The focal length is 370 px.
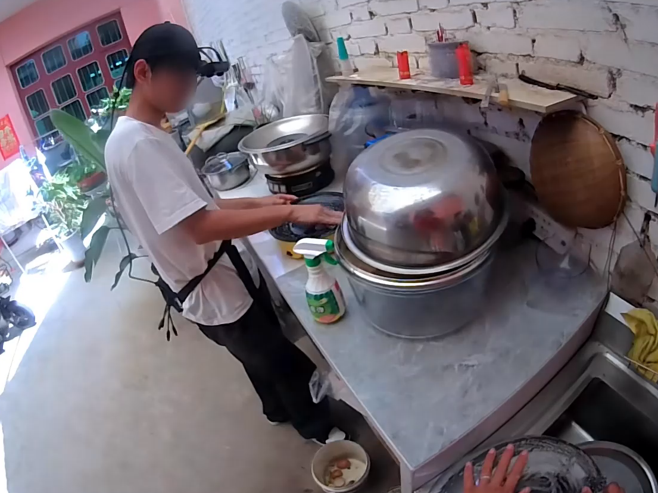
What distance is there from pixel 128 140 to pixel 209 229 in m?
0.297

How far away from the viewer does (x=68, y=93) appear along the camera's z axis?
5744 millimetres

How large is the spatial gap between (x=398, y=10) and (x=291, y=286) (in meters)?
0.891

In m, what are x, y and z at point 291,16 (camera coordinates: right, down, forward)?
(-0.150, -1.052, 1.426)

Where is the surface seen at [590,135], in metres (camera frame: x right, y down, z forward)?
(0.510, -0.205, 0.548)

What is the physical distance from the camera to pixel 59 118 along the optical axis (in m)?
1.385

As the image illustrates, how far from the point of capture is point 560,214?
767 millimetres

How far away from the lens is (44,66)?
5091mm

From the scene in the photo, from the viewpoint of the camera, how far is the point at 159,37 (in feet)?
2.486

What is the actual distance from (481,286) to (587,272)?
0.955 feet

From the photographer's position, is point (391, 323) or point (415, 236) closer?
point (415, 236)

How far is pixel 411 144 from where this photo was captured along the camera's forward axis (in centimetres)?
67.0

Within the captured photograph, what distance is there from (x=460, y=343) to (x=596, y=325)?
1.466 feet

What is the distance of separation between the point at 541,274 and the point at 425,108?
1.688 ft

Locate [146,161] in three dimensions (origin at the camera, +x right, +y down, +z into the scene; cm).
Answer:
(-40.9, -19.2, 73.2)

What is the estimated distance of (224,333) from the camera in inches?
42.20

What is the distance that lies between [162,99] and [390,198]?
0.662 metres

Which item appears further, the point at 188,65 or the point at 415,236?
the point at 188,65

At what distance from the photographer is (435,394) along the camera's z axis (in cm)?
59.1

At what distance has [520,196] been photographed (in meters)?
0.833

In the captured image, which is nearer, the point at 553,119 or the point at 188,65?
the point at 553,119
